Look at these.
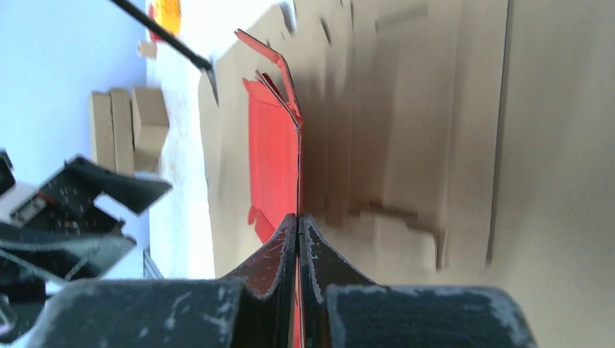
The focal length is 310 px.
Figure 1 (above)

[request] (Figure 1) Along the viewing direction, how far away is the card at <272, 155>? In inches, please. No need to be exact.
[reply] As far as I can tell, the card at <272, 155> is 12 inches from the camera.
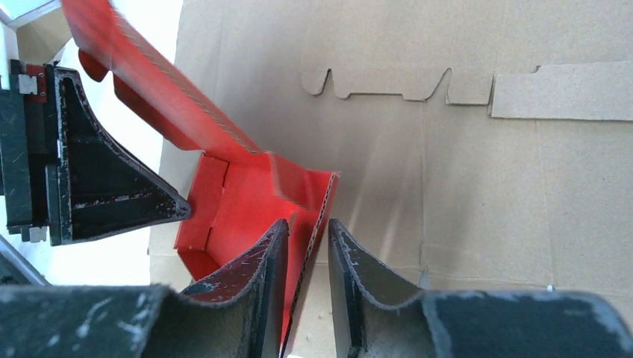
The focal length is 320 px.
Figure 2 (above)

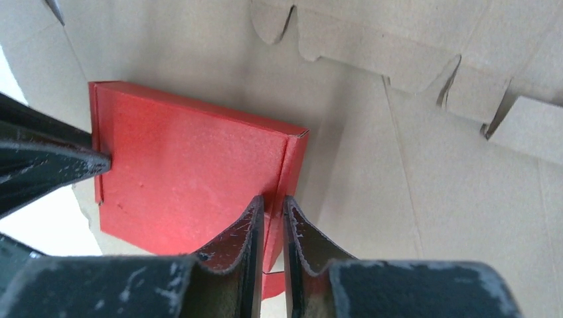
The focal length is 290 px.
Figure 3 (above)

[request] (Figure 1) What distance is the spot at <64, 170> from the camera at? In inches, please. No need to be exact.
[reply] Seen from the camera, the spot at <64, 170> lies at a depth of 14 inches.
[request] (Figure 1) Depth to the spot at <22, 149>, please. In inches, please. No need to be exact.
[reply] Relative to the camera, the spot at <22, 149> sits at a depth of 26 inches.
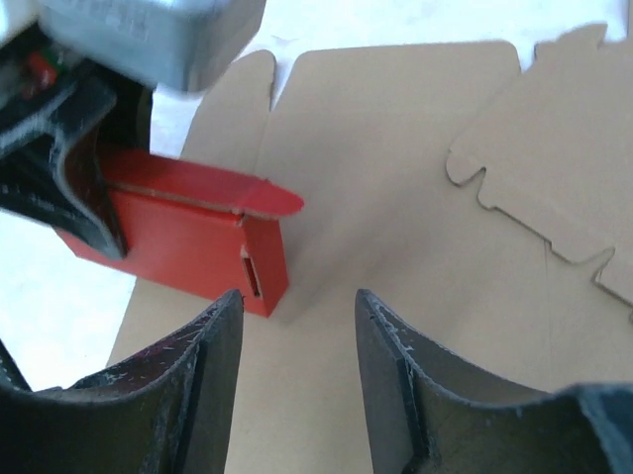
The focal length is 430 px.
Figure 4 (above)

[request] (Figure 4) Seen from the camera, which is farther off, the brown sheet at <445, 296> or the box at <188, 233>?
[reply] Of the brown sheet at <445, 296> and the box at <188, 233>, the more distant from the viewpoint is the brown sheet.
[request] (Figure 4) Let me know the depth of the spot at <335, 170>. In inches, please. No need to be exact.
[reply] Along the camera's viewing axis, the spot at <335, 170> is 11 inches out.
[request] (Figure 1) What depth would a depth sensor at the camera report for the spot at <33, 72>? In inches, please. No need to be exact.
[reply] Relative to the camera, the spot at <33, 72> sits at a depth of 25 inches.
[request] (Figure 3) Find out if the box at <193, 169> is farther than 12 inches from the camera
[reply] No
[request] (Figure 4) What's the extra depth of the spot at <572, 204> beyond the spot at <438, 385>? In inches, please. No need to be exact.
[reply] Depth-wise, the spot at <572, 204> exceeds the spot at <438, 385> by 7 inches.
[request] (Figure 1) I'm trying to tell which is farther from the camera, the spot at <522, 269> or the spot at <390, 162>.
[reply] Checking the spot at <522, 269> against the spot at <390, 162>, the farther from the camera turns out to be the spot at <390, 162>.
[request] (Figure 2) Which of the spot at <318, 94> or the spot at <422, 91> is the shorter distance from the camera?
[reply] Of the two, the spot at <318, 94> and the spot at <422, 91>, the one nearest the camera is the spot at <422, 91>.
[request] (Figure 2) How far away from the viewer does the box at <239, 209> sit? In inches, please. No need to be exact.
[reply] From where the picture was taken, the box at <239, 209> is about 9 inches away.
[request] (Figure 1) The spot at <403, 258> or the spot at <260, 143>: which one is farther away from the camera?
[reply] Out of the spot at <403, 258> and the spot at <260, 143>, the one further from the camera is the spot at <260, 143>.
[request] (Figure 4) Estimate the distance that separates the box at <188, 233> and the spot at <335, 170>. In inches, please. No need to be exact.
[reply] The spot at <335, 170> lies at a distance from the box at <188, 233> of about 5 inches.
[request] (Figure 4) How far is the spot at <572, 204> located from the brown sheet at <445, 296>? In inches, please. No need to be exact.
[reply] A string stretched from the spot at <572, 204> to the brown sheet at <445, 296> would measure 4 inches.
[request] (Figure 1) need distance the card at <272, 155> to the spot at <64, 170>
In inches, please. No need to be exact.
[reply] The 3D distance between the card at <272, 155> and the spot at <64, 170> comes to 10 inches.
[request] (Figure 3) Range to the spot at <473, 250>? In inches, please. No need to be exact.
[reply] Looking through the camera, the spot at <473, 250> is about 6 inches away.
